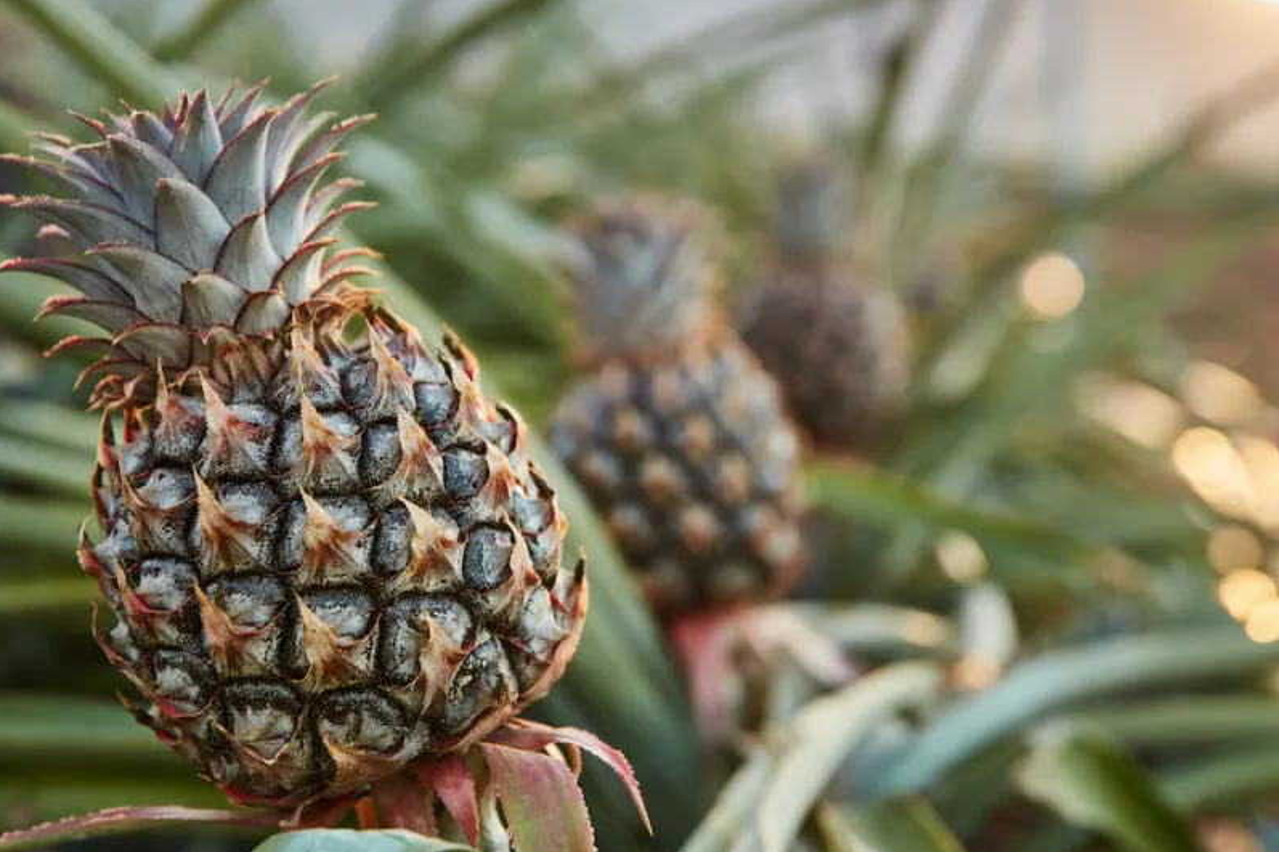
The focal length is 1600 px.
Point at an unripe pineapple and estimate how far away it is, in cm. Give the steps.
Location: (292, 469)
Endpoints: (140, 114), (411, 761)
Apparent span = √((411 − 140)² + (761 − 114)²) = 701 px
Physical span ≈ 19.2 cm
Depth = focal length × physical span / apparent span = 1600 × 19.2 / 701 = 43.8 cm
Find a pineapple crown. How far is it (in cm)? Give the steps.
Location: (190, 231)
Endpoints: (42, 307), (366, 119)
Apparent span = √((366 − 42)² + (307 − 119)²) = 375 px
Physical span ≈ 10.4 cm
Depth = focal length × physical span / apparent span = 1600 × 10.4 / 375 = 44.4 cm
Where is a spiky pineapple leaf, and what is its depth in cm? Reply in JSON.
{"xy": [66, 835], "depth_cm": 42.5}
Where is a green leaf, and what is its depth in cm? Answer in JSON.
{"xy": [1079, 685], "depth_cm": 75.9}
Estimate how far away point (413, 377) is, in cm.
45.4
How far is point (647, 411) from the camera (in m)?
0.789
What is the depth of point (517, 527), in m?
0.455
